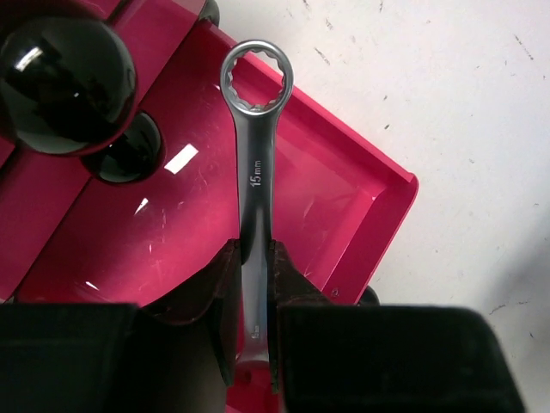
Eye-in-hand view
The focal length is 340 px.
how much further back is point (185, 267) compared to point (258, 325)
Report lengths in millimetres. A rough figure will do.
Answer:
47
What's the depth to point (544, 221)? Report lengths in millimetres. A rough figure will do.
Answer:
265
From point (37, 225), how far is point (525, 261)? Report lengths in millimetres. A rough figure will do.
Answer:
319
